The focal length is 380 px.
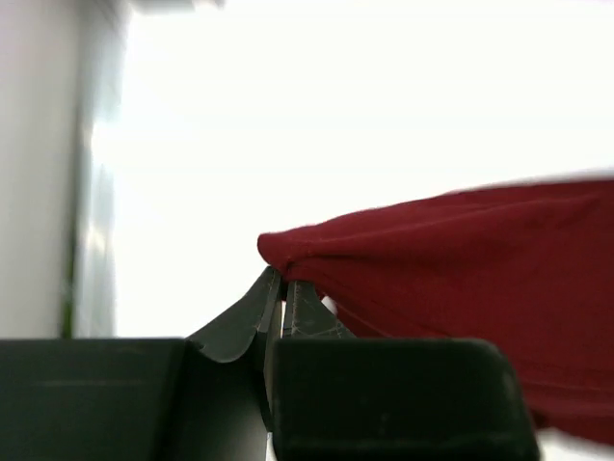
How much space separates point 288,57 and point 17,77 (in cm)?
29.6

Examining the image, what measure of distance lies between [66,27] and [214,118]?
0.228 meters

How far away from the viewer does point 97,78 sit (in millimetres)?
460

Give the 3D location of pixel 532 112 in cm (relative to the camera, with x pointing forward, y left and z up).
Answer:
(38.0, -22.6, 11.8)

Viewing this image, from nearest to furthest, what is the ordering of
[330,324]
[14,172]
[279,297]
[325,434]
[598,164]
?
[325,434] → [330,324] → [279,297] → [598,164] → [14,172]

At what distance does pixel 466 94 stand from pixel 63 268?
537 mm

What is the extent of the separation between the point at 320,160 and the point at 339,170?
0.023 meters

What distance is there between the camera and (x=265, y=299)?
0.106 meters

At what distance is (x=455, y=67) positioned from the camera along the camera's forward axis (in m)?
0.393

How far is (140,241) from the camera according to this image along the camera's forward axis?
1.439 ft

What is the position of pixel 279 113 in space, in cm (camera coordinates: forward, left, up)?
(41.8, 3.1, 12.9)

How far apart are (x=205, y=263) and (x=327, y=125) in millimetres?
203

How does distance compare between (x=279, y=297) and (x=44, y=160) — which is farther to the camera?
(x=44, y=160)

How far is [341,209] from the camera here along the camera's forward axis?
1.324 feet

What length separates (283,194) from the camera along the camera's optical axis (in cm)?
41.5

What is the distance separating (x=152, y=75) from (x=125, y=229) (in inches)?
7.25

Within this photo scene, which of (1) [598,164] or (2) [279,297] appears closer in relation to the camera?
(2) [279,297]

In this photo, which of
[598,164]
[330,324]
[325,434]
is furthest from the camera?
[598,164]

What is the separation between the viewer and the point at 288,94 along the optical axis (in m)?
0.418

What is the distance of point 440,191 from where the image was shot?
1.284ft

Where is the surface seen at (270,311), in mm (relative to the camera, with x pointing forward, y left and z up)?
(97, 9, -21)

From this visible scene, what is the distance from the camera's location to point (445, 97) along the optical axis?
0.393 metres

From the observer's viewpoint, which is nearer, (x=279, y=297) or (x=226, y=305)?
(x=279, y=297)
